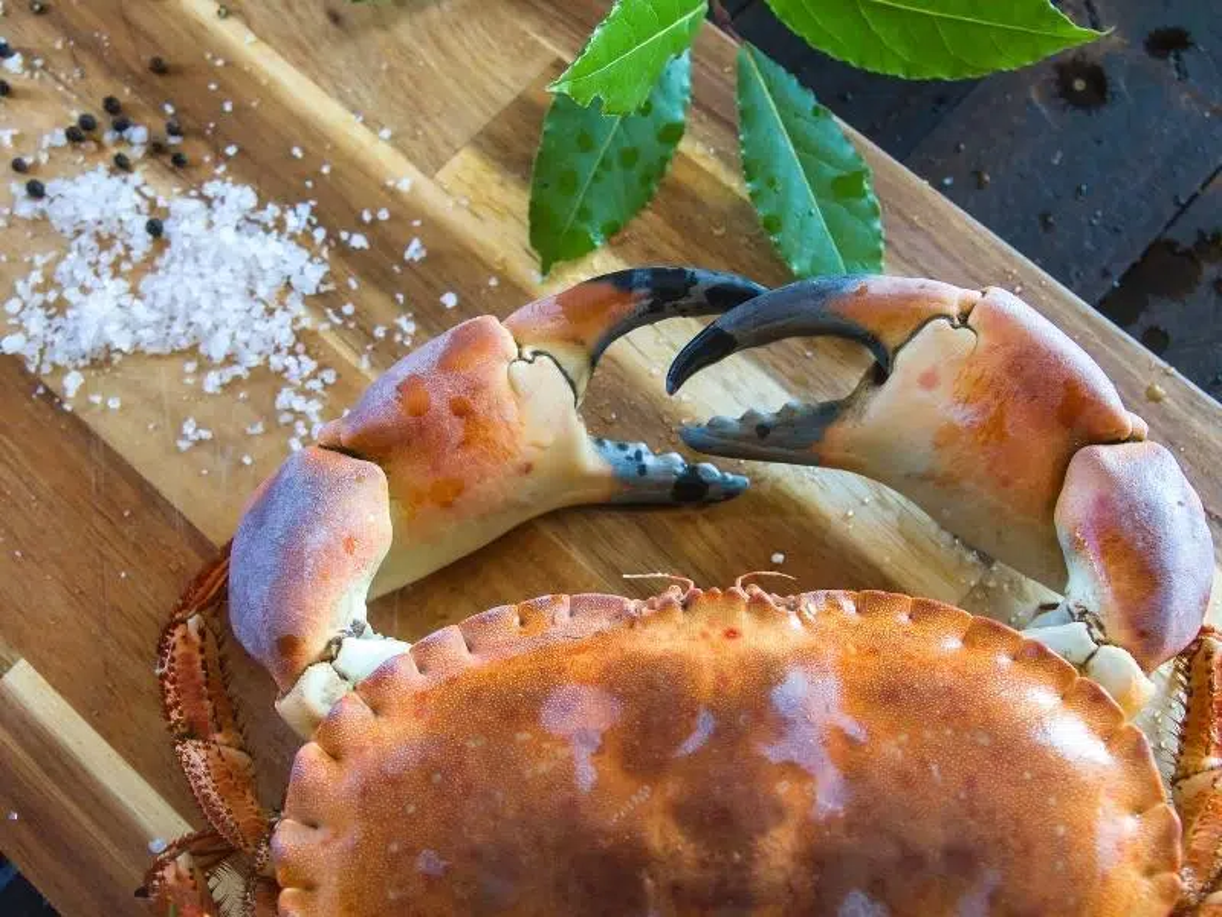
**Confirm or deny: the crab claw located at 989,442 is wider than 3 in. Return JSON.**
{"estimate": false}

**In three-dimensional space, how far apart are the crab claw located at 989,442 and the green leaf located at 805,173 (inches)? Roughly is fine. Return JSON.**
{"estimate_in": 3}

